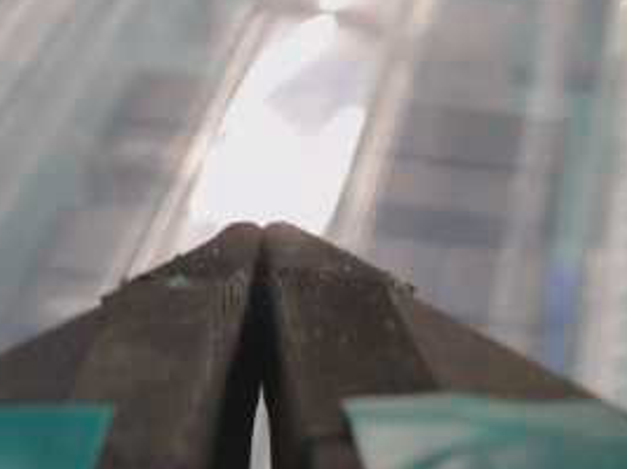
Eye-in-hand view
Question: Ranking pixel 445,17 and pixel 416,263 by distance from the camera, which comes out farther?
Answer: pixel 445,17

Question: 100 cm — is pixel 228,85 closer than that to the camera? Reply YES or NO.
Answer: YES

Question: Depth to pixel 536,277, please. [cm] Just the number.
Answer: 41.8

Question: So is pixel 494,247 further from the camera than 20 cm, would you say? Reply YES or NO.
Answer: YES

Question: What's the length of the vector from pixel 416,263 to pixel 228,85, in cm? Just the number.
Answer: 10.5

Question: Pixel 520,221 is how far from the camera, in cm? Just the number.
Answer: 43.8

Question: depth from camera for pixel 614,38
[cm] Just the number.
Answer: 45.1

